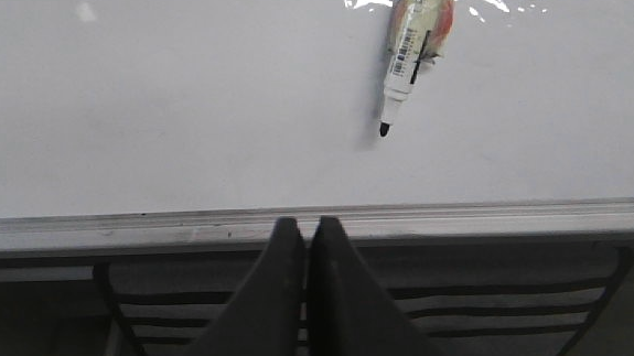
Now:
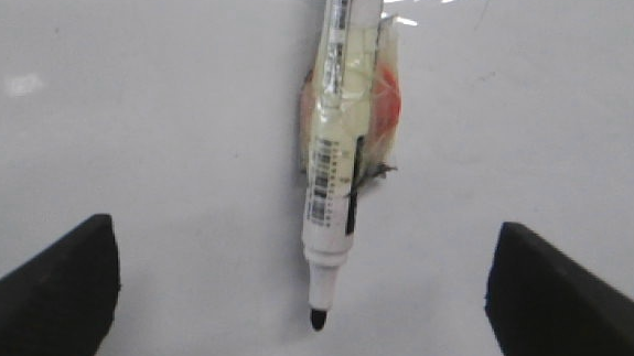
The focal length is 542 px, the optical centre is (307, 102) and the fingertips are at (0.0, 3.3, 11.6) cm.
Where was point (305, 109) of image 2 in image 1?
[398, 14]
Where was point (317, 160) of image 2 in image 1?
[402, 40]
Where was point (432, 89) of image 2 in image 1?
[471, 18]
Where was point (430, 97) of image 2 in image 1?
[469, 23]
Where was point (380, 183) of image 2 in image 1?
[431, 67]
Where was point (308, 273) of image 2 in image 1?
[381, 105]
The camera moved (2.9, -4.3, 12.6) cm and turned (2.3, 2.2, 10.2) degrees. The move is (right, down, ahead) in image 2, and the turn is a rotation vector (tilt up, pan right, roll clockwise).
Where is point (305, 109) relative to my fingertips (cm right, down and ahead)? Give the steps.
Match in image 1: (398, 14)
Lens distortion: small
Without the rotation = (398, 14) rotated by (-2.3, -2.2, -10.2) degrees = (361, 24)
Disparity in y = 24 - 109 = -85 px
Pixels from centre = 24 - 102 = -78 px
Depth = (focal length × move down - pixels from centre × move ahead) / disparity = (542 × (-4.3) - (-78) × 12.6) / (-85) = (-2330.6 - (-982.8)) / (-85) = -1347.8 / (-85) = 15.9 cm
Right of the camera = (x - centre x) × depth / focal length = (305 - 307) × 15.9 / 542 = -0.1 cm
Down from the camera = (y - centre y) × depth / focal length = (109 - 102) × 15.9 / 542 = 0.2 cm
Offset = (right, down, depth) - fingertips = (-0.1, 0.2, 15.9) - (0.0, 3.3, 11.6) = (-0.1, -3.1, 4.3) cm
Is that point where the fingertips would close? no
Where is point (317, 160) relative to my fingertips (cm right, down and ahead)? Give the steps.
Match in image 1: (402, 40)
Lens distortion: small
Without the rotation = (402, 40) rotated by (-2.3, -2.2, -10.2) degrees = (370, 48)
Disparity in y = 48 - 160 = -112 px
Pixels from centre = 48 - 102 = -54 px
Depth = (focal length × move down - pixels from centre × move ahead) / disparity = (542 × (-4.3) - (-54) × 12.6) / (-112) = (-2330.6 - (-680.4)) / (-112) = -1650.2 / (-112) = 14.7 cm
Right of the camera = (x - centre x) × depth / focal length = (317 - 307) × 14.7 / 542 = 0.3 cm
Down from the camera = (y - centre y) × depth / focal length = (160 - 102) × 14.7 / 542 = 1.6 cm
Offset = (right, down, depth) - fingertips = (0.3, 1.6, 14.7) - (0.0, 3.3, 11.6) = (0.3, -1.7, 3.1) cm
Is that point where the fingertips would close? no
